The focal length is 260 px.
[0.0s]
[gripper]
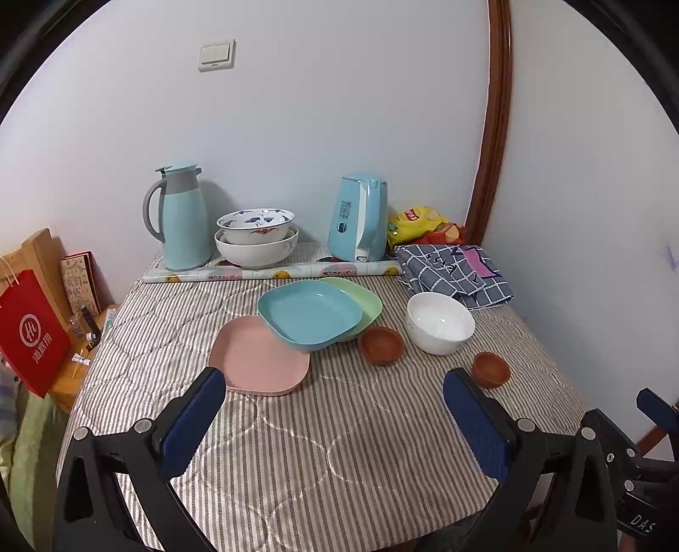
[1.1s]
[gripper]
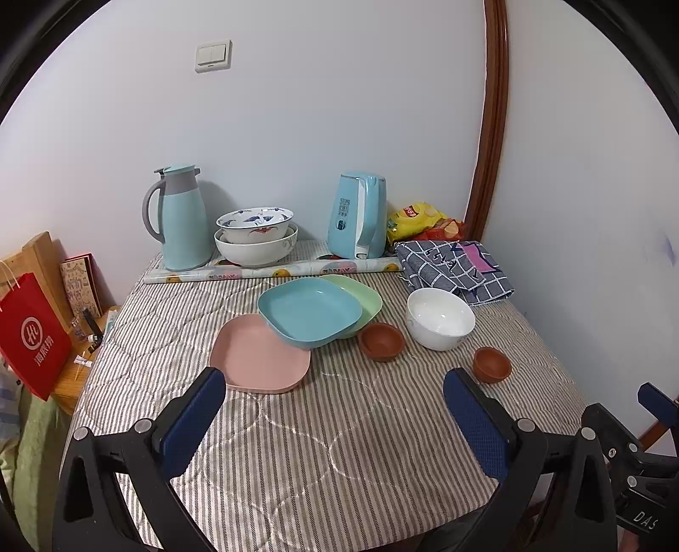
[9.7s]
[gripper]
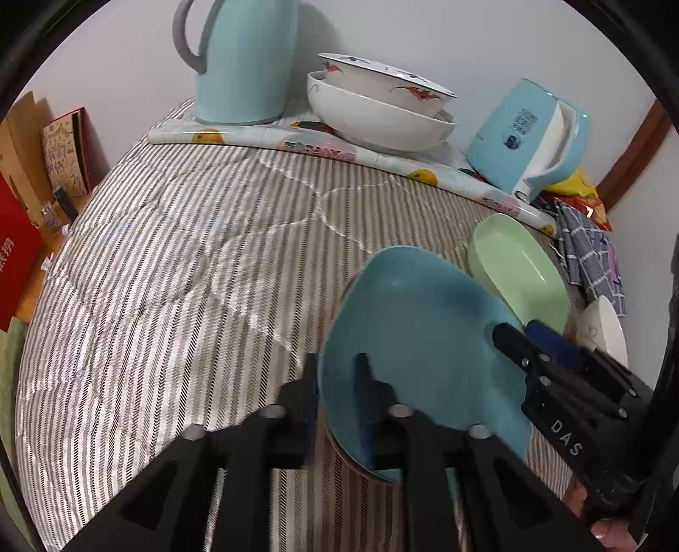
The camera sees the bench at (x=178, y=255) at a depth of 17 centimetres.
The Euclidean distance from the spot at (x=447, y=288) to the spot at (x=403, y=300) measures 4 centimetres.
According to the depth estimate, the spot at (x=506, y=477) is 5 centimetres from the camera.
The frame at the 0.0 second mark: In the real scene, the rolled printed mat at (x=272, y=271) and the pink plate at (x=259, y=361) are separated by 23 centimetres, point to point.
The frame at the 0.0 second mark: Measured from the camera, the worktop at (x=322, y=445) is 27 centimetres away.
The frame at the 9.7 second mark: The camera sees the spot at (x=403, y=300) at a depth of 16 centimetres.
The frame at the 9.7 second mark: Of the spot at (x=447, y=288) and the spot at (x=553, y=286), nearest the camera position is the spot at (x=447, y=288).
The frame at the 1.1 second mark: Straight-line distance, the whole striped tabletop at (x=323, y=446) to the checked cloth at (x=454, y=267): 48 centimetres.
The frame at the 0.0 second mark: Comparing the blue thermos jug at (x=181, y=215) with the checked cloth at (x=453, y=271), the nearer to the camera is the blue thermos jug.
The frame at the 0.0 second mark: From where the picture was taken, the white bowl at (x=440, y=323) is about 44 centimetres away.
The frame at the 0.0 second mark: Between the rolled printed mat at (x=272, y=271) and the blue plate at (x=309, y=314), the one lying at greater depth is the rolled printed mat.
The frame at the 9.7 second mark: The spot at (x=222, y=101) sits 22 centimetres from the camera.
